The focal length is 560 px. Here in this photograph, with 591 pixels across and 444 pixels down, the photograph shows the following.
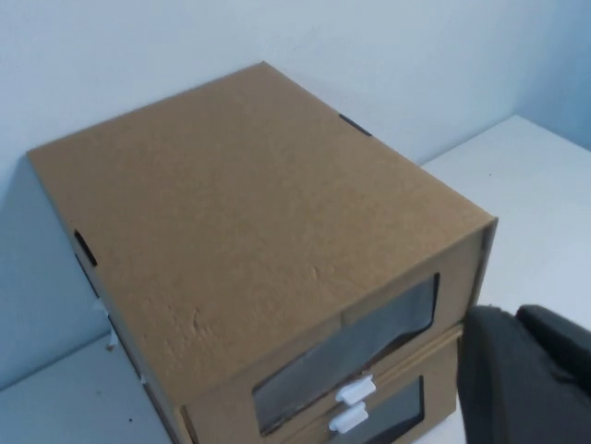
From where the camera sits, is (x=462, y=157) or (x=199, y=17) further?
(x=462, y=157)

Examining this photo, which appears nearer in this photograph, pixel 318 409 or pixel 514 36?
pixel 318 409

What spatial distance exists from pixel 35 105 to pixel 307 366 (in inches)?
14.00

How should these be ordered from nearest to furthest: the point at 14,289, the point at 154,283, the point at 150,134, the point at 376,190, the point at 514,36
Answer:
1. the point at 154,283
2. the point at 376,190
3. the point at 150,134
4. the point at 14,289
5. the point at 514,36

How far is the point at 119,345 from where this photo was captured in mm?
709

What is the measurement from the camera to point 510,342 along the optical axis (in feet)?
0.320

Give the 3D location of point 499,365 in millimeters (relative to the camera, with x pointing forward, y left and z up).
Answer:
(91, -34, -22)

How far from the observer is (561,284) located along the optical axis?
72.9 centimetres

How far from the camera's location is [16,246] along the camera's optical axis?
1.947ft

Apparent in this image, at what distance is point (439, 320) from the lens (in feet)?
1.589

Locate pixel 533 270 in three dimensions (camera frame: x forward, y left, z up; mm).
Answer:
(749, -323, -54)

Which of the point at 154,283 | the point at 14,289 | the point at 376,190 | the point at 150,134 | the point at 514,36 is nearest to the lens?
the point at 154,283

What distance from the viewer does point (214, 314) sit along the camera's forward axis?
1.280 feet

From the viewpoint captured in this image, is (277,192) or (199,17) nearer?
(277,192)

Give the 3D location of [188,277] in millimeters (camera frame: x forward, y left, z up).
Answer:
(416, 75, -35)

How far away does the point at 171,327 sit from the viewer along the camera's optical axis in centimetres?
38.4

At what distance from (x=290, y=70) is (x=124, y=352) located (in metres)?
0.403

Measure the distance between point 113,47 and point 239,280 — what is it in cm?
28.3

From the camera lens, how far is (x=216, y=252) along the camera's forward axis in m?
0.433

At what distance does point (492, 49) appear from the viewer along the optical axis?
34.11 inches

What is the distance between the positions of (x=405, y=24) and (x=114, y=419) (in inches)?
23.83

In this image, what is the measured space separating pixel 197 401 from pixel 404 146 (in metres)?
0.629

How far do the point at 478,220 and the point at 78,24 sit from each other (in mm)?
391
